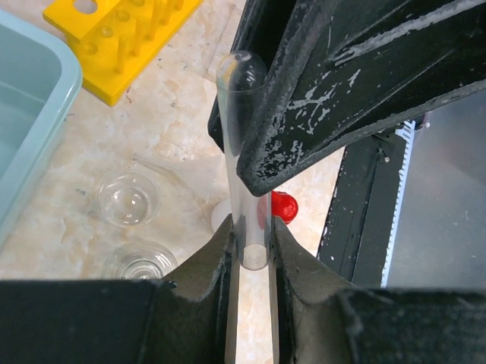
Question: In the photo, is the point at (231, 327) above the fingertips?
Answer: no

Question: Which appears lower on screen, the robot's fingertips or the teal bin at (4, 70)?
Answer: the robot's fingertips

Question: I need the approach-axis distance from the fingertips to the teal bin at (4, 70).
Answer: 7.2 inches

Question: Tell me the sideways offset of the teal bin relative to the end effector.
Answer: 8.8 inches to the left

